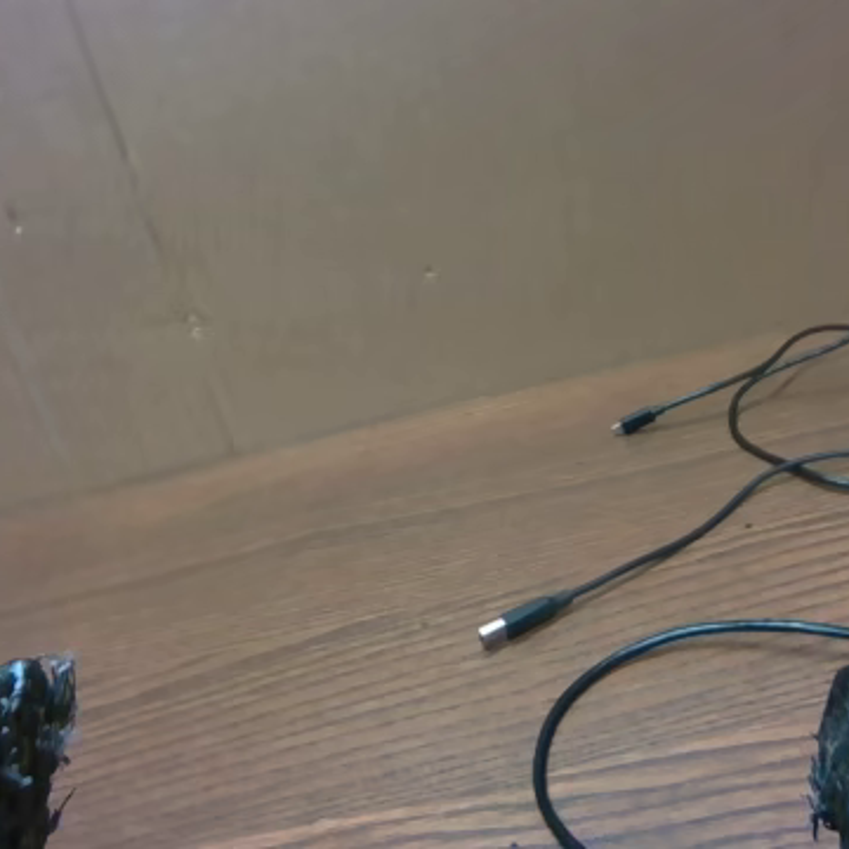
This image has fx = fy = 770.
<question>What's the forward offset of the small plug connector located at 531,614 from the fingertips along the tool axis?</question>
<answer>23.3 cm</answer>
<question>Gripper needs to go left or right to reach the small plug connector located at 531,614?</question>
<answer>right</answer>
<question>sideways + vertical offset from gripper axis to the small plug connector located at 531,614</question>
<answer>3.7 cm right / 17.2 cm down</answer>
